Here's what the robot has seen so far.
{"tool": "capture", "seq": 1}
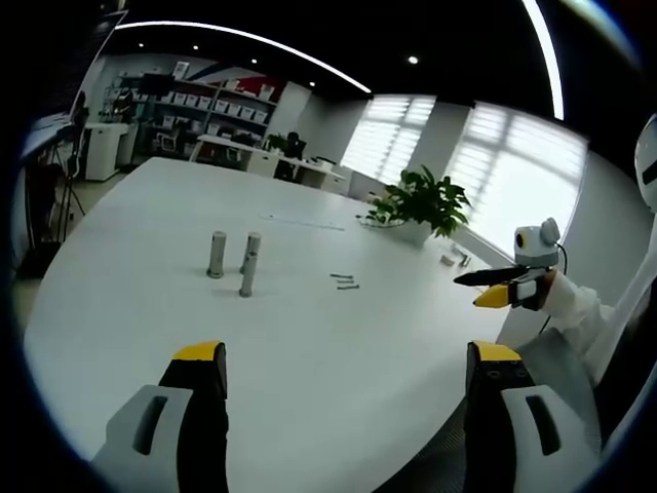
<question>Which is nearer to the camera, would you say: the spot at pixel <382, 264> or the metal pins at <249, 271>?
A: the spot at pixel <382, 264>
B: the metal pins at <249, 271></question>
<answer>B</answer>
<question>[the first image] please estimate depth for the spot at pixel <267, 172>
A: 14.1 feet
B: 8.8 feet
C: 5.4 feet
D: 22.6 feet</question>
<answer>B</answer>
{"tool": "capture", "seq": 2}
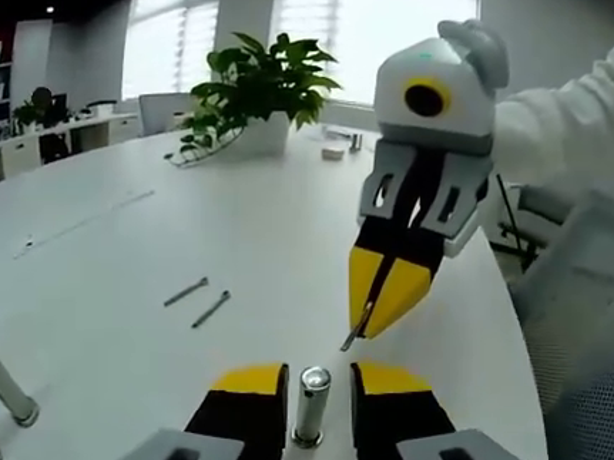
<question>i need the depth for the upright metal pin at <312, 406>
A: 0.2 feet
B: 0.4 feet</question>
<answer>B</answer>
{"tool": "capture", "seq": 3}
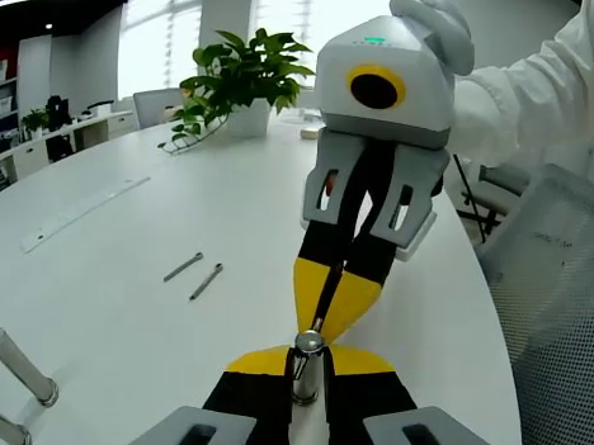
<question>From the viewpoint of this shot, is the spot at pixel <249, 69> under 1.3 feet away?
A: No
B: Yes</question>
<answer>A</answer>
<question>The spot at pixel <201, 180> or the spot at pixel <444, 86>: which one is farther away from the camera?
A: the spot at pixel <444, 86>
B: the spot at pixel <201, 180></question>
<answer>B</answer>
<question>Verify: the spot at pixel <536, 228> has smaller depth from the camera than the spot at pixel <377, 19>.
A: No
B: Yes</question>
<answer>A</answer>
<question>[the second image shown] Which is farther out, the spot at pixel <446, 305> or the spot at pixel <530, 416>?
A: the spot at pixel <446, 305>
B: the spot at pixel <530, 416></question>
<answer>A</answer>
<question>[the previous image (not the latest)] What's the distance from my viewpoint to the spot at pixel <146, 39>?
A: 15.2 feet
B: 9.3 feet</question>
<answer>B</answer>
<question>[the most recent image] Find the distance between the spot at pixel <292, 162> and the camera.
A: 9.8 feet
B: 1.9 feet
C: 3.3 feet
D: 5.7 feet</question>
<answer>B</answer>
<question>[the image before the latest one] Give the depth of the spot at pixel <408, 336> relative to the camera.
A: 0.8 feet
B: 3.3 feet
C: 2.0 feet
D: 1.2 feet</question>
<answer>A</answer>
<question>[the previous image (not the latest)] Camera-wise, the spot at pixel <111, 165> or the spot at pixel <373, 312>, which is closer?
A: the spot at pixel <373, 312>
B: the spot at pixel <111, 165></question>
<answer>A</answer>
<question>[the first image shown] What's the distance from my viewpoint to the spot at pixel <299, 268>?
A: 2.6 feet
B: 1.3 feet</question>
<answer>B</answer>
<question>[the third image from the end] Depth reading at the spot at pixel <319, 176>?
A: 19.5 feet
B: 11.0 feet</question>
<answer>B</answer>
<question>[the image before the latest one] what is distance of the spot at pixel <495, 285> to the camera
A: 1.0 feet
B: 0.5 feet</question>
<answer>A</answer>
